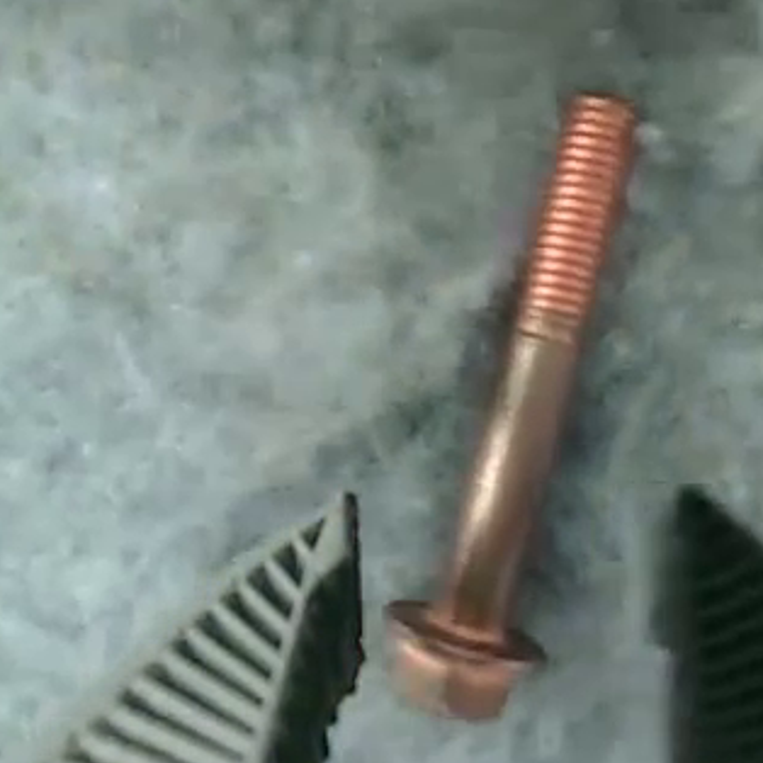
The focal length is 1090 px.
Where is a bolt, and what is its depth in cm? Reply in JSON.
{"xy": [513, 407], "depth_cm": 12.2}
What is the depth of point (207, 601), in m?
0.106
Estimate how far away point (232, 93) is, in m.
0.120
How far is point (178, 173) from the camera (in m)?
0.121
